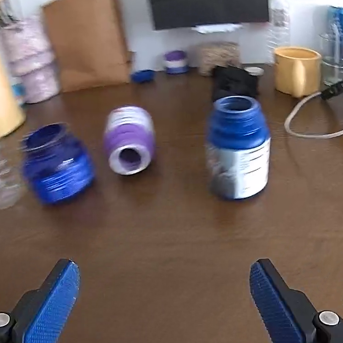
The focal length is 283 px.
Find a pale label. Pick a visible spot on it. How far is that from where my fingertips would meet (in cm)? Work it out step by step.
Where the fingertips would meet: at (167, 265), depth ≈ 12.9 cm
Pale label: at (244, 172), depth ≈ 26.8 cm
Forward = object depth - fingertip depth = 26.8 - 12.9 = 13.9 cm
Right of the fingertips ≈ 7.6 cm
Down from the fingertips ≈ -5.1 cm
Distance = sqrt(forward^2 + right^2 + down^2) = sqrt(13.9^2 + 7.6^2 + (-5.1)^2) = 16.6 cm
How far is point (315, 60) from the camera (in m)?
0.425
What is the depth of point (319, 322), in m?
0.066
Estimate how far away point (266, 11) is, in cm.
46.7
